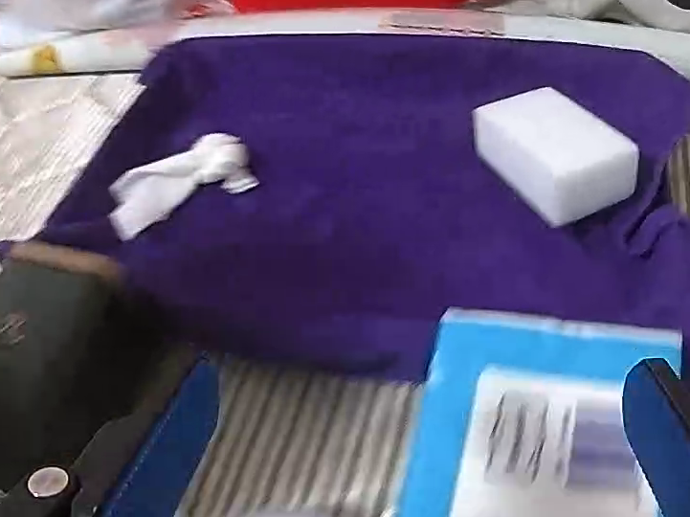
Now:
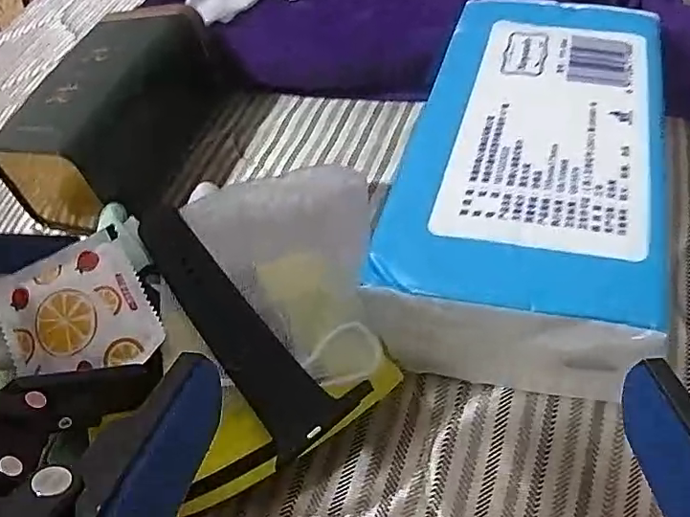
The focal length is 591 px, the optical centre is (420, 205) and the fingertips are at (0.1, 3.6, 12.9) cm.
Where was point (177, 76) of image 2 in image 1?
[107, 346]
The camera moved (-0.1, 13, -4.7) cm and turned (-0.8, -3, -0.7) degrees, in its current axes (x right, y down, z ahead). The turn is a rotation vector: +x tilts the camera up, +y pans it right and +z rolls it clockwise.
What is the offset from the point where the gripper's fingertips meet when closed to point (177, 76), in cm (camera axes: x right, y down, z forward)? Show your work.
Same point in image 1: (107, 346)
Lens distortion: too large to triangulate
Depth by eye ~ 28.5 cm
Right of the camera ~ -12.7 cm
Down from the camera ~ -6.8 cm
Offset = (right, down, depth) - fingertips = (-12.7, -6.8, 28.5) - (0.1, 3.6, 12.9) = (-12.8, -10.4, 15.6) cm
Between the fingers? no
